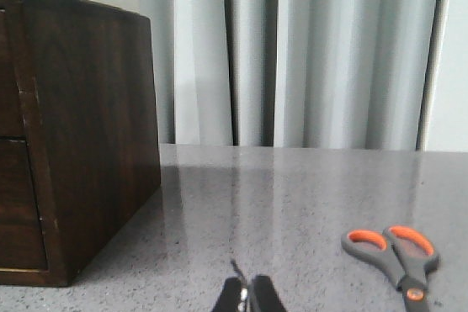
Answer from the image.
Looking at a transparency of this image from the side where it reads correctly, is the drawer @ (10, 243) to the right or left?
Left.
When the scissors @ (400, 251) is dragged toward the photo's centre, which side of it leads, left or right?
Left.
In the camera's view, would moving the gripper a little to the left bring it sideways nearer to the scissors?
No.
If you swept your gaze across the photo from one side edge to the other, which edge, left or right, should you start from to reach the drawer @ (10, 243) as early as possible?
Left.
